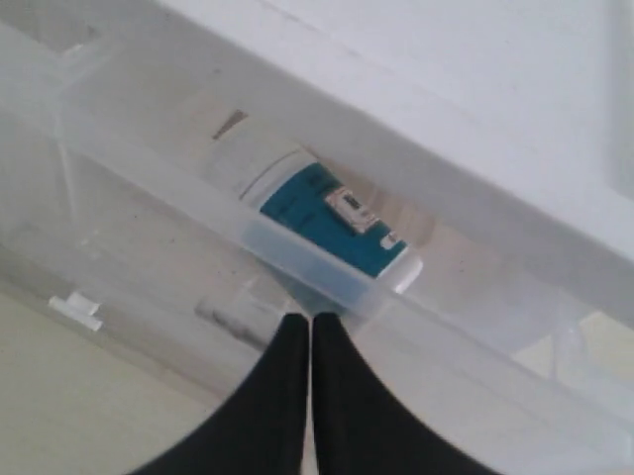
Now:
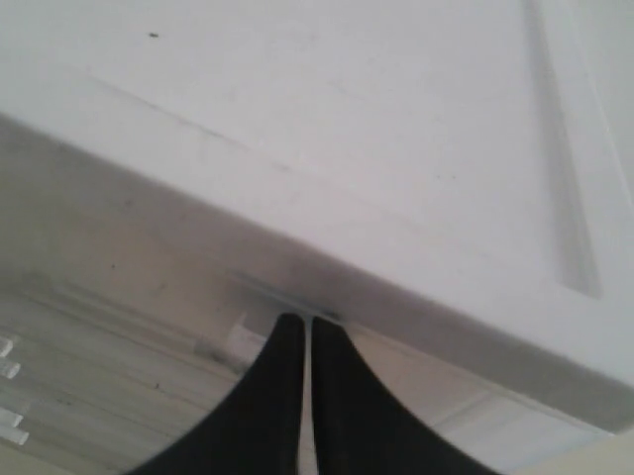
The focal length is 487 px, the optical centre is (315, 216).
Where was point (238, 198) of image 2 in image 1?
[350, 86]
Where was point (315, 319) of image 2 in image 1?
on the gripper
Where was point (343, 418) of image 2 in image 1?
on the gripper
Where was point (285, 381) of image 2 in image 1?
on the gripper
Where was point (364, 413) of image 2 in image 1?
on the gripper
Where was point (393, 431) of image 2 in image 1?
on the gripper
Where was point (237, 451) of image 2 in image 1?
on the gripper
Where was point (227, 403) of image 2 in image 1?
on the gripper
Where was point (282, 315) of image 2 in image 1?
on the gripper
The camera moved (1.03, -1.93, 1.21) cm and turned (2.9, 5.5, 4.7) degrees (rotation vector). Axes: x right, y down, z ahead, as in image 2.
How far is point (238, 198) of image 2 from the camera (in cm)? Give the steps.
Match in image 1: (350, 86)
Lens distortion: small
With the camera's turn undone = (350, 86) rotated by (-2.9, -5.5, -4.7) degrees = (293, 112)
Parallax in y = 112 - 198 = -86 px
Pixels from centre = 112 - 216 = -104 px
Depth = (focal length * move down - pixels from centre * move ahead) / parallax = (487 * (-1.93) - (-104) * 1.21) / (-86) = (-939.91 - (-125.84)) / (-86) = -814.07 / (-86) = 9.5 cm
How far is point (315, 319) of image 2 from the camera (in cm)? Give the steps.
Match in image 1: it moves with the camera, so can't triangulate
Depth ~ 11.1 cm
